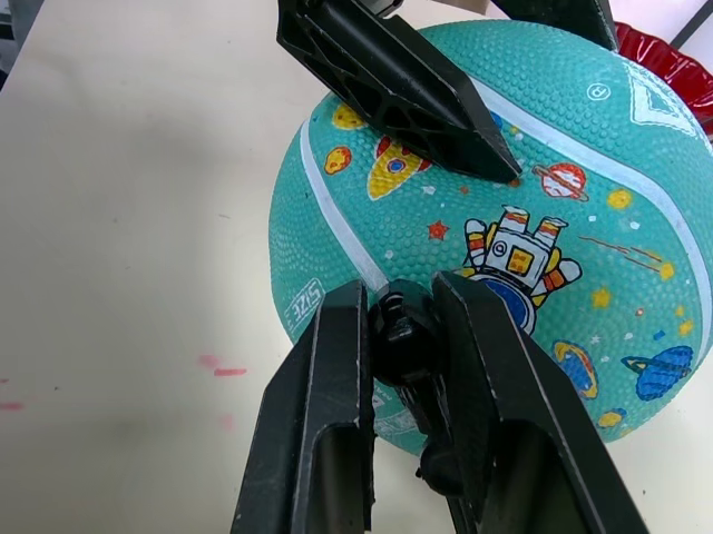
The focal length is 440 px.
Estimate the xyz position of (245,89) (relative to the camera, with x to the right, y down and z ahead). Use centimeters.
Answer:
(-9.2, -14.6, 36.3)

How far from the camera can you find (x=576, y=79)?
12.0cm

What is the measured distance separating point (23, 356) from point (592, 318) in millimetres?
223

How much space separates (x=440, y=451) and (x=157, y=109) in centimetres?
31.5

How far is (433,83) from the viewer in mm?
110

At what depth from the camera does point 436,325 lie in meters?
0.088

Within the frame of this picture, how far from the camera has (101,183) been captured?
26.0 centimetres

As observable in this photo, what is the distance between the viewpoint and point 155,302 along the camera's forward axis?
0.225 meters

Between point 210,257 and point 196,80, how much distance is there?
0.595ft

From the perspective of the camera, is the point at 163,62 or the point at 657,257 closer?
the point at 657,257

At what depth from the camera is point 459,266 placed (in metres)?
0.111

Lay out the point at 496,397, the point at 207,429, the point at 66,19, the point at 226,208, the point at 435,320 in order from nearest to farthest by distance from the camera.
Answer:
the point at 496,397 → the point at 435,320 → the point at 207,429 → the point at 226,208 → the point at 66,19

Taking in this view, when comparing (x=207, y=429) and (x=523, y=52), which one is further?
(x=207, y=429)

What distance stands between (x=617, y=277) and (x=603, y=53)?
6.8 centimetres

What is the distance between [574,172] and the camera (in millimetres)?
112

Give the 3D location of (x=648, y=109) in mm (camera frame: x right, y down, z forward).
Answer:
(80, -42, 117)

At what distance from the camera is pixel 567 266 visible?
107 millimetres

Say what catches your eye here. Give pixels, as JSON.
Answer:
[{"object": "needle", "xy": [403, 340]}]
